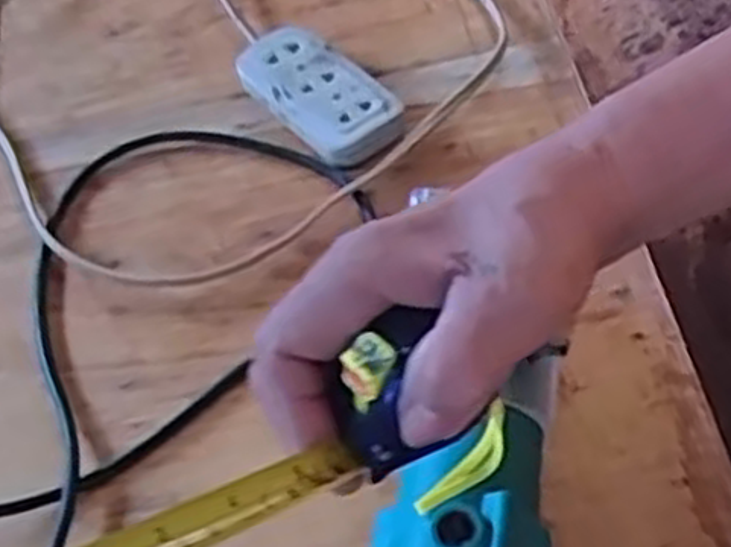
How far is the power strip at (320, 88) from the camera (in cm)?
68.4
